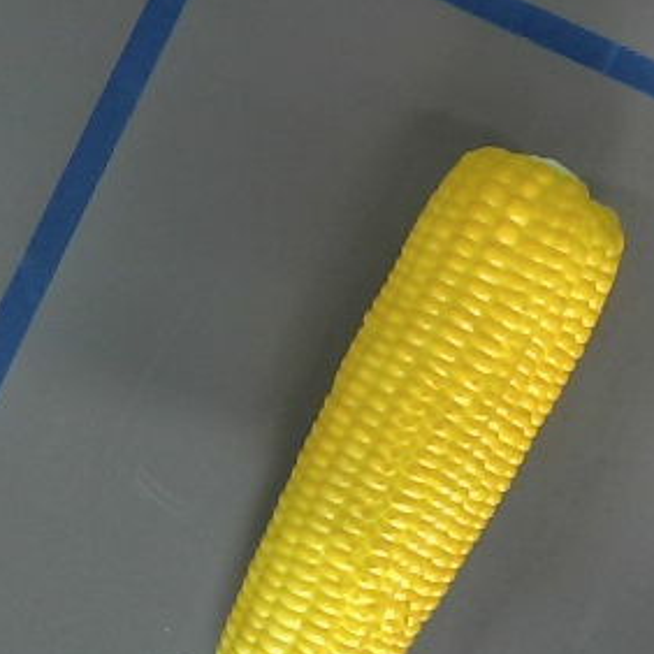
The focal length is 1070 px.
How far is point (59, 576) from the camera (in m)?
0.286
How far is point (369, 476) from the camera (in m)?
0.247
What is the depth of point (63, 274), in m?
0.290
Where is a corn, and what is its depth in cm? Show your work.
Location: (474, 332)
Endpoints: (299, 455), (469, 546)
Size in pixels = √((469 − 299)² + (546 − 455)²) = 193 px
Actual size ≈ 4.6 cm
Distance from the camera = focal length × actual size / size in pixels = 1070 × 4.6 / 193 = 25.5 cm
